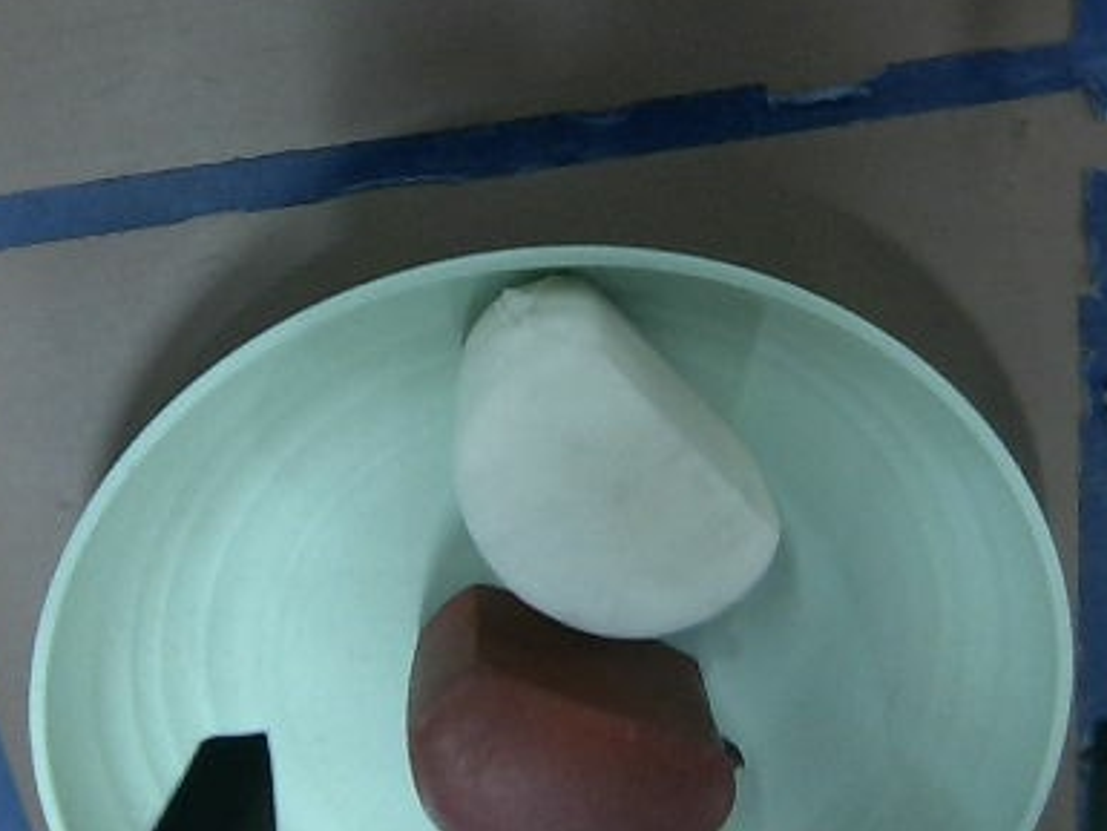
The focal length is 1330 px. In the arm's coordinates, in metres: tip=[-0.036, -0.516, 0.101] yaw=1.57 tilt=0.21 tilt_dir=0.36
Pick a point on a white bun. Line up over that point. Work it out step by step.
White bun: pixel (608, 501)
Spot straight below the gripper: (615, 515)
Error right in the image ~ -0.002 m
Error up in the image ~ 0.003 m
Image right, in the arm's axes = (cos(yaw), sin(yaw)) = (cos(1.57), sin(1.57)) = (0.001, 1.000)
Image up, in the arm's axes = (-sin(yaw), cos(yaw)) = (-1.000, 0.001)
Move = error right * image right + error up * image up = -0.002 * (0.001, 1.000) + 0.003 * (-1.000, 0.001) = (-0.003, -0.002) m
Target = tip + move = (-0.036, -0.516) + (-0.003, -0.002) = (-0.039, -0.518) m
Distance to move = sqrt((-0.003)**2 + (-0.002)**2) = 0.004 m
Already lined up (within 0.02 m)? 0.004 < 0.02, so yes
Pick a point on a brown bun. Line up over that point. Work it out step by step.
Brown bun: pixel (567, 728)
Spot straight below the gripper: (615, 515)
Error right in the image ~ -0.009 m
Error up in the image ~ -0.044 m
Image right, in the arm's axes = (cos(yaw), sin(yaw)) = (cos(1.57), sin(1.57)) = (0.001, 1.000)
Image up, in the arm's axes = (-sin(yaw), cos(yaw)) = (-1.000, 0.001)
Move = error right * image right + error up * image up = -0.009 * (0.001, 1.000) + (-0.044) * (-1.000, 0.001) = (0.044, -0.009) m
Target = tip + move = (-0.036, -0.516) + (0.044, -0.009) = (0.008, -0.525) m
Distance to move = sqrt(0.044**2 + (-0.009)**2) = 0.045 m
Already lined up (within 0.02 m)? 0.045 >= 0.02, so no
